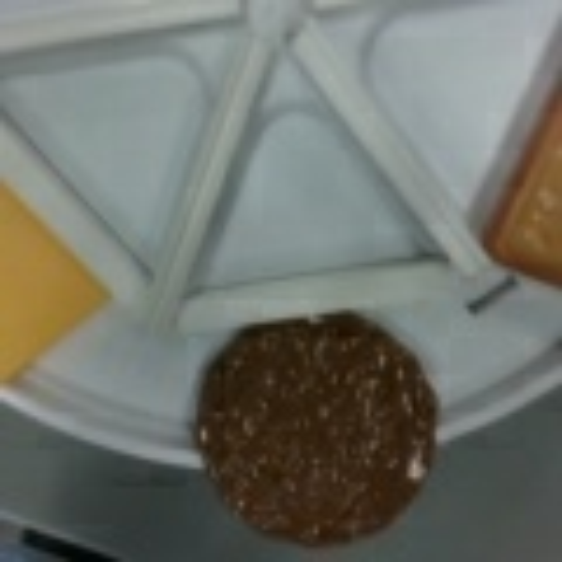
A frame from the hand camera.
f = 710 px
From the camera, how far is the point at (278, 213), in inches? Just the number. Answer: 8.0
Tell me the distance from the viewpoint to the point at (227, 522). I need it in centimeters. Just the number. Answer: 32.3
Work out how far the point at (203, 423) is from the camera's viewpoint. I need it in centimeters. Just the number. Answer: 21.5
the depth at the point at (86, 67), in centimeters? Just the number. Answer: 18.7
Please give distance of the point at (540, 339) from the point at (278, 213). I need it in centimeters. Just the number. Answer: 8.9
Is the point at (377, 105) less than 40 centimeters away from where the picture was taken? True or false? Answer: True
